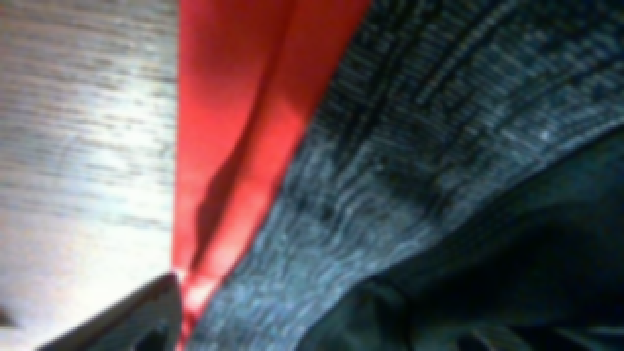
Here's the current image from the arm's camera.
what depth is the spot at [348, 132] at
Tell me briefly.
Roughly 0.065 metres from the viewpoint.
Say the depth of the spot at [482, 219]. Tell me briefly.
It's roughly 0.080 metres from the lens.
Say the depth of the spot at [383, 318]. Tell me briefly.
About 0.110 metres.
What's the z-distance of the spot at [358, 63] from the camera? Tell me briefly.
The spot at [358, 63] sits about 0.056 metres away.
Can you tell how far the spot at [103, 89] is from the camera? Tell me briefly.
0.066 metres.
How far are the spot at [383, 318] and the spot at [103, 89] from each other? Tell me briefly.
Straight line: 0.106 metres.
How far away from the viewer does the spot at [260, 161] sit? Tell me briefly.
0.073 metres or so.
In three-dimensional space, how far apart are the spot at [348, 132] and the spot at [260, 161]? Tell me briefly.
roughly 0.022 metres
